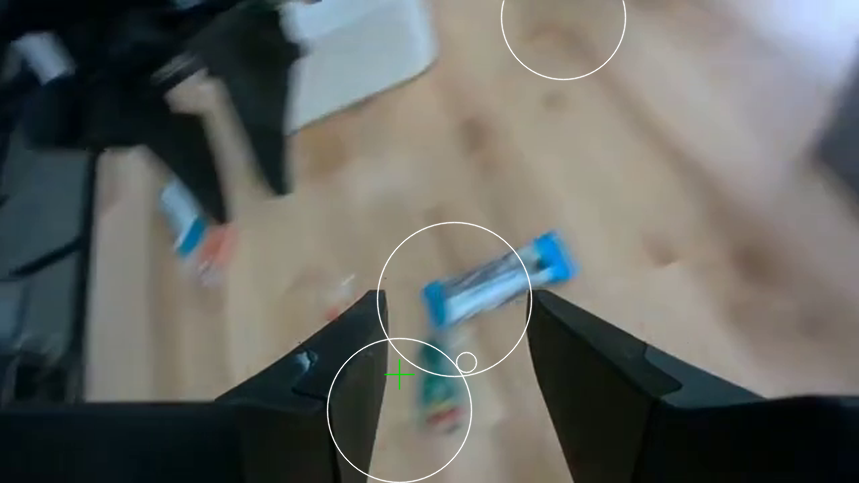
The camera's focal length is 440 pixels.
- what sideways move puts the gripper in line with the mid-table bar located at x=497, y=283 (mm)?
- 33 mm right.
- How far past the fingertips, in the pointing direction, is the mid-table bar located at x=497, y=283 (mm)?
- 154 mm.
